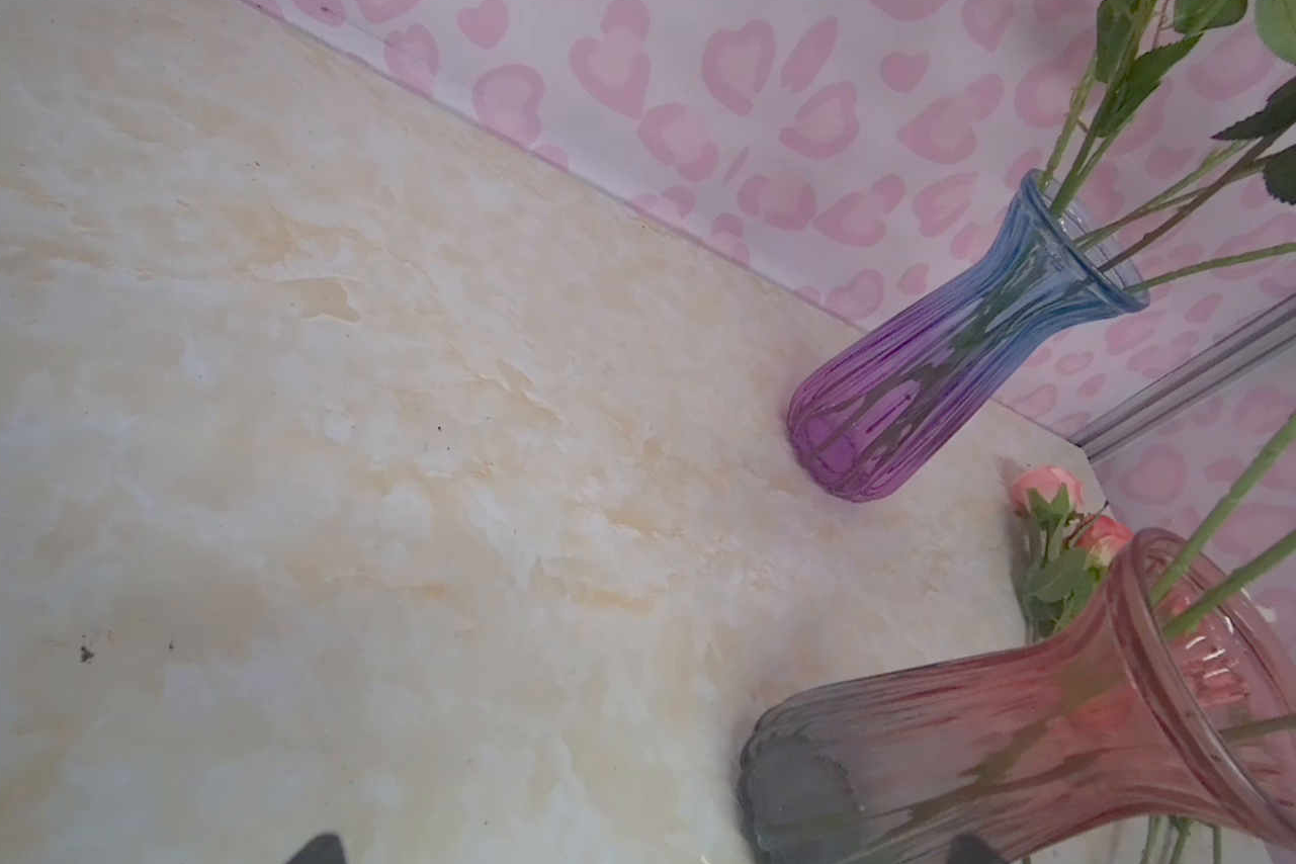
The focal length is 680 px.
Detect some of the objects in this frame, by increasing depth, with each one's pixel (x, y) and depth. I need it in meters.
1. blue purple glass vase: [868, 418]; 0.483 m
2. pink artificial flower: [1104, 537]; 0.636 m

